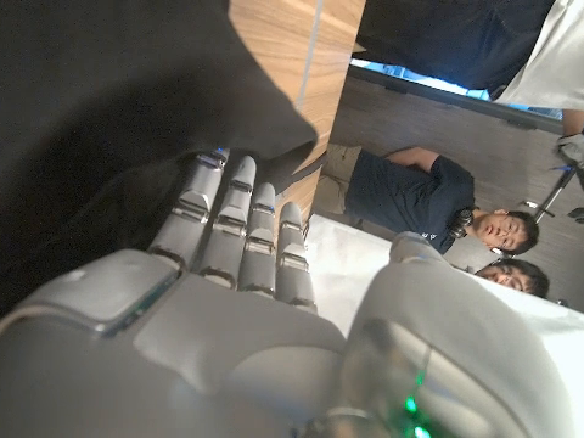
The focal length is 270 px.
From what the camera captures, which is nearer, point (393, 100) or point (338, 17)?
point (338, 17)

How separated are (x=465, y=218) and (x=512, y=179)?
15.77 inches

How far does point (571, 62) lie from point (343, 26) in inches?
26.91

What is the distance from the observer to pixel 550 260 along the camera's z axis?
147.9 centimetres

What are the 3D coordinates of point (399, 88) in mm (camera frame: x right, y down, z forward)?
(607, -685, 1598)

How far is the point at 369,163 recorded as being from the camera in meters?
1.539

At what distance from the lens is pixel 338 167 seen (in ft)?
5.257

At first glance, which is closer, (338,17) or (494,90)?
(338,17)

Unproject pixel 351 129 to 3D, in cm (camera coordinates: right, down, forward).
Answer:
(36.0, -50.9, 171.4)

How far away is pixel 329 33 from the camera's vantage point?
40.3cm

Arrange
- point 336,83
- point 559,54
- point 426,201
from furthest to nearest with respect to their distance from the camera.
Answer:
point 426,201, point 559,54, point 336,83

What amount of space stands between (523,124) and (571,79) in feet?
2.680

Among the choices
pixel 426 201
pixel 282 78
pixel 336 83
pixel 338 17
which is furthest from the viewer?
pixel 426 201

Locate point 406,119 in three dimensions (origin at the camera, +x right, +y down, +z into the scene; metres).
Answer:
(0.655, -0.524, 1.610)

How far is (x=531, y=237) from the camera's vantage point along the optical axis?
3.913ft

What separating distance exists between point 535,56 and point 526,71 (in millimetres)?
32

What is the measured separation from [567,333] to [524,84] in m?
0.594

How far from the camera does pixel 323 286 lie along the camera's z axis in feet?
2.255

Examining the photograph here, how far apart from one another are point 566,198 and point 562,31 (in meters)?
1.042

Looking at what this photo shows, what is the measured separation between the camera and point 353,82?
168.7cm

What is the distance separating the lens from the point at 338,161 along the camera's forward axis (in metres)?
1.603

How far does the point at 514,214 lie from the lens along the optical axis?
1243 mm
